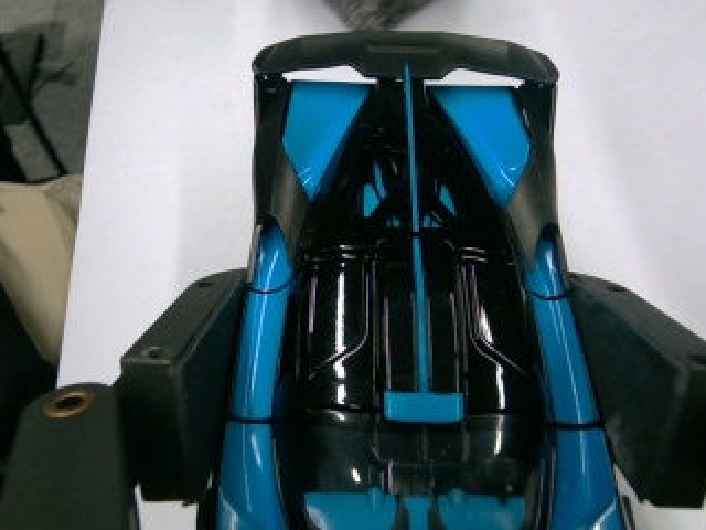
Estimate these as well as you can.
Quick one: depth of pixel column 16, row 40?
~119.3 centimeters.
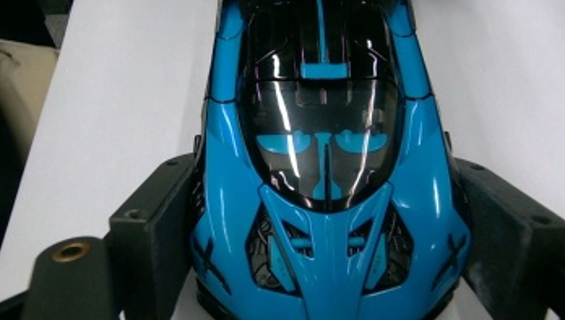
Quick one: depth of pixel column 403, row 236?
~7.2 centimeters.
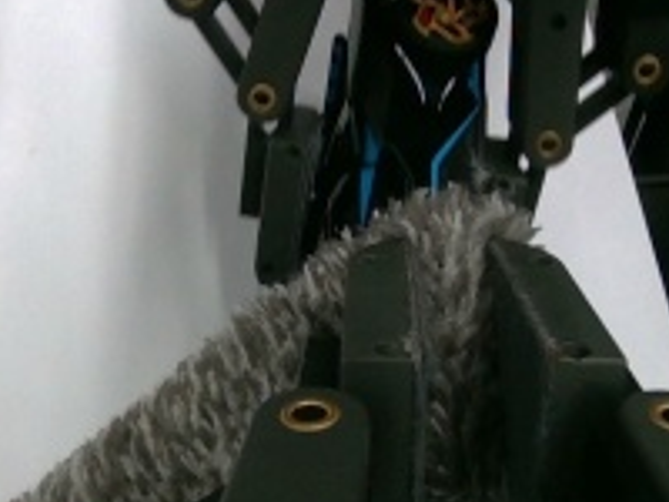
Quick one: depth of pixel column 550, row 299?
~8.4 centimeters.
